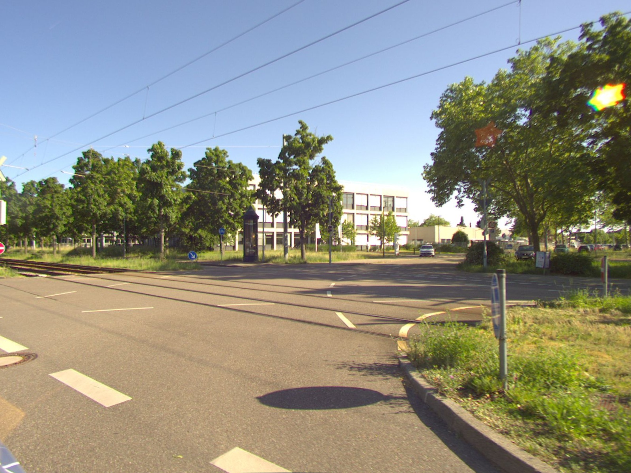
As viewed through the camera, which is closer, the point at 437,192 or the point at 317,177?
the point at 437,192

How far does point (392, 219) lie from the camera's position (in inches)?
2853

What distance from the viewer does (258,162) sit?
34.0 meters

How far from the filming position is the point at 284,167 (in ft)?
110

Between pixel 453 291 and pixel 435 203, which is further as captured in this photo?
pixel 435 203

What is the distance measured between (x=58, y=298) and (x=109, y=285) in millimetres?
4203

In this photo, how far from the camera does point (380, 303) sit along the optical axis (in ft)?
33.3

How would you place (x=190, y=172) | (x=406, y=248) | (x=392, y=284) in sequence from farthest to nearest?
(x=406, y=248)
(x=190, y=172)
(x=392, y=284)

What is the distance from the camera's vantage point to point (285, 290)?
12995 mm

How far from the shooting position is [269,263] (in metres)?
35.7

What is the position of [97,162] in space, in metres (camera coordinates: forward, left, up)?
(33.15, 19.00, 6.27)

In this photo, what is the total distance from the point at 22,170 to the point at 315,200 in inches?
818

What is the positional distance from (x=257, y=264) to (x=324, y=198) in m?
8.93

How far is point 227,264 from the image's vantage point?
122 ft

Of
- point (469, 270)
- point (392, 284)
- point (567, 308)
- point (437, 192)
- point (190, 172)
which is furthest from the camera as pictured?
point (190, 172)

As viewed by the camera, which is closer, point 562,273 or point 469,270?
point 562,273

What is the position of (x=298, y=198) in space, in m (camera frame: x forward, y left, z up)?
(34.37, 1.48, 3.28)

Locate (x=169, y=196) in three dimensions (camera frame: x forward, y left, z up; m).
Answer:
(24.74, 9.40, 2.48)

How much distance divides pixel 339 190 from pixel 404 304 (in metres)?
25.1

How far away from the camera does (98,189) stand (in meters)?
31.7

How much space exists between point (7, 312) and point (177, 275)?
11610 millimetres

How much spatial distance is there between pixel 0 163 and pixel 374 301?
63.6ft

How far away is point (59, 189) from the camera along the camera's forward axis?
133 ft
